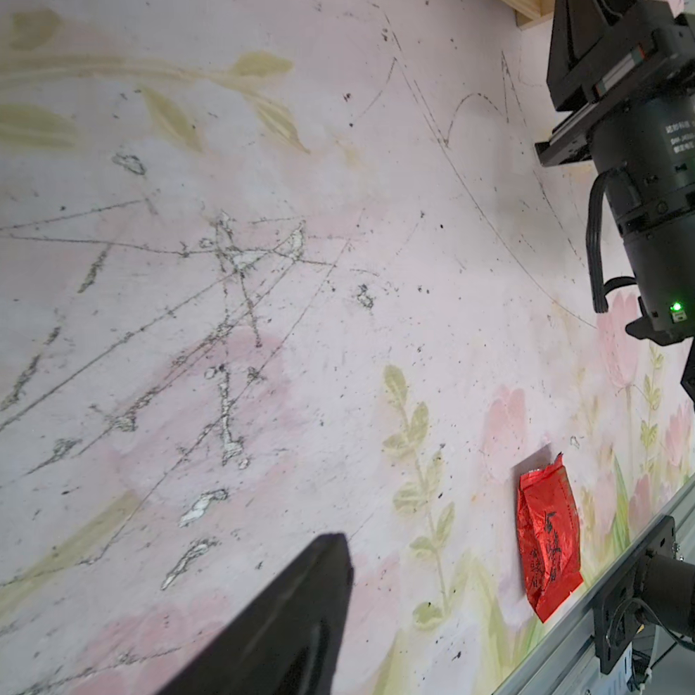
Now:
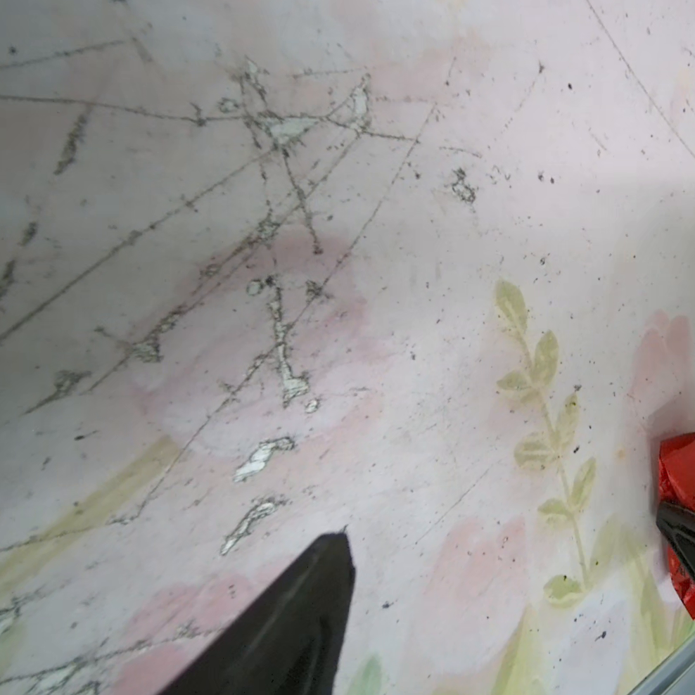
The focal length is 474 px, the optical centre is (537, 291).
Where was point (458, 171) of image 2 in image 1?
[362, 286]
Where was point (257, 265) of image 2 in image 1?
[214, 356]
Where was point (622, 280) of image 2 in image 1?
[476, 362]
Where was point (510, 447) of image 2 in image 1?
[390, 494]
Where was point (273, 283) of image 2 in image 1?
[224, 369]
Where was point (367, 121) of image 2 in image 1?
[301, 252]
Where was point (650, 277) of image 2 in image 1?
[496, 360]
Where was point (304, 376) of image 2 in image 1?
[240, 440]
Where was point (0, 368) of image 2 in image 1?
[15, 438]
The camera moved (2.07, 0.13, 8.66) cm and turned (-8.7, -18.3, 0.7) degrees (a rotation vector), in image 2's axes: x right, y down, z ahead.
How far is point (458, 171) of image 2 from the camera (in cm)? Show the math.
In image 1: (362, 286)
Lens distortion: small, but non-square pixels can throw off triangulation
Estimated depth ≈ 18.5 cm
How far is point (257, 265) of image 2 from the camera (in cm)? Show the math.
In image 1: (214, 356)
Lens distortion: small
With the camera's turn undone = (214, 356) rotated by (8.7, 18.3, -0.7) degrees = (403, 282)
Disparity in x = 403 − 257 = 146 px
Pixels from centre = 403 − 537 = -134 px
Depth = (focal length × move right − pixels from centre × move ahead) / disparity = (474 × 2.07 − (-134) × 8.66) / 146 = (981.18 − (-1160.44)) / 146 = 2141.62 / 146 = 14.7 cm
